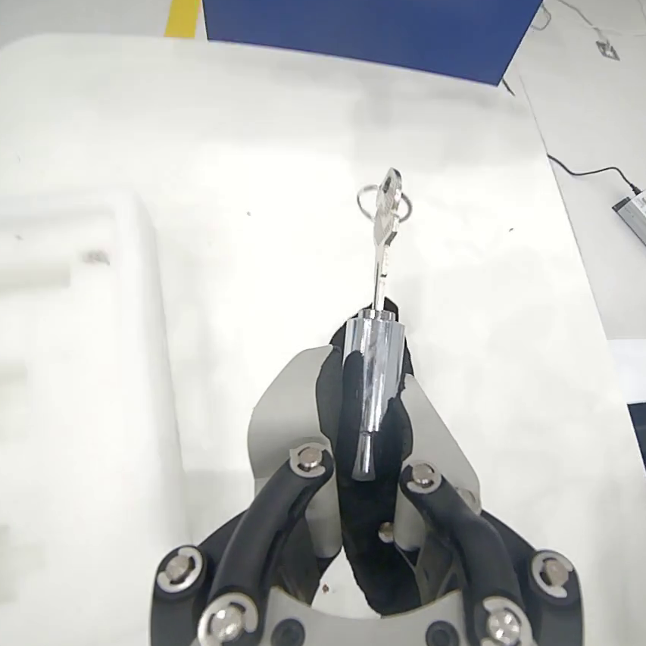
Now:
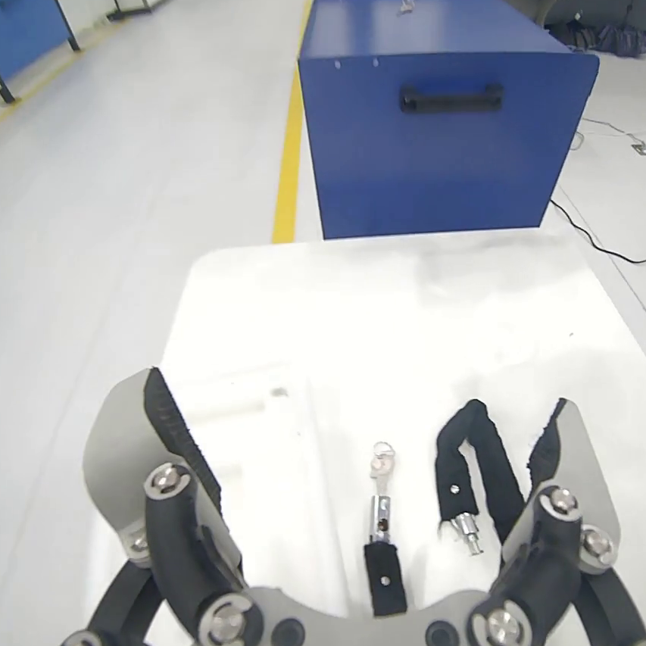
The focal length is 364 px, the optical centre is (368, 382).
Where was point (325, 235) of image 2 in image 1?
[209, 34]
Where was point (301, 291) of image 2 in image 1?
[158, 111]
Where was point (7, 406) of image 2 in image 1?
out of view
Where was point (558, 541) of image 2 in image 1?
on the gripper
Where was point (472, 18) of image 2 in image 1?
out of view
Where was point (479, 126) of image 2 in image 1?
out of view
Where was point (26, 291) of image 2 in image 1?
out of view
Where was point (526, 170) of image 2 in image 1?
[494, 0]
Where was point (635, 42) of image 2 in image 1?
out of view
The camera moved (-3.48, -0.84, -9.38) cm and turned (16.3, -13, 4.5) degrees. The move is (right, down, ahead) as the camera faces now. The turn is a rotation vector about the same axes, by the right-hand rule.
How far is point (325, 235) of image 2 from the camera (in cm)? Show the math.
Match in image 1: (209, 34)
Lens distortion: too large to triangulate
Depth by eye: about 66.3 cm
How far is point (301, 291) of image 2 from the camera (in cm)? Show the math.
Match in image 1: (158, 111)
Lens distortion: too large to triangulate
Depth by eye: about 51.7 cm
